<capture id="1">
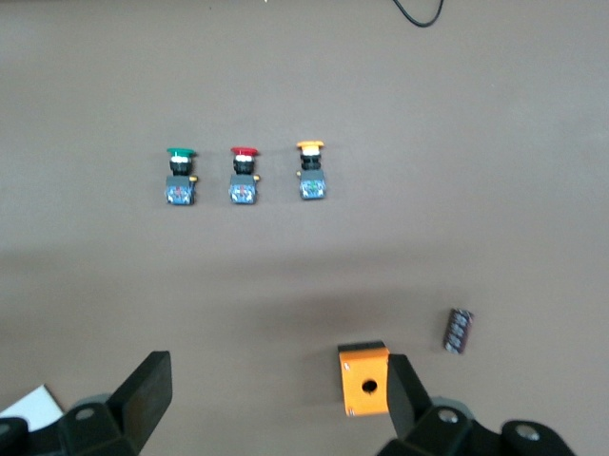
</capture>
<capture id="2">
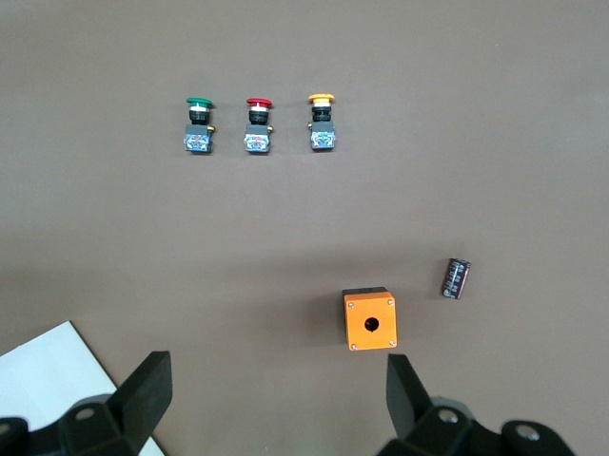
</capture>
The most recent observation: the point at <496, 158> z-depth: 58.4 centimetres
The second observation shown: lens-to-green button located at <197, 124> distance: 55.6 centimetres
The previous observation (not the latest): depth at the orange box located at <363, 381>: 51.0 centimetres
